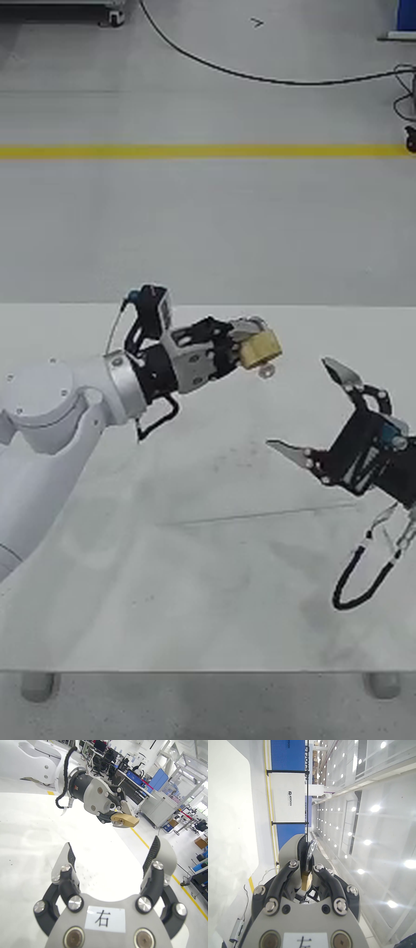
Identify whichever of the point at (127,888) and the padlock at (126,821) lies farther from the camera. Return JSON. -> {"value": "point at (127,888)"}
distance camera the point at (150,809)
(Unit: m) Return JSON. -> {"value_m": 3.16}
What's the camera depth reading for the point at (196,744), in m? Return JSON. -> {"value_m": 3.63}
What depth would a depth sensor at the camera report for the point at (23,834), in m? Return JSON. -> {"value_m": 0.36}
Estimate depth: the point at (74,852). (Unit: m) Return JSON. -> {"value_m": 0.40}
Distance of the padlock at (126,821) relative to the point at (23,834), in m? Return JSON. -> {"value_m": 0.40}
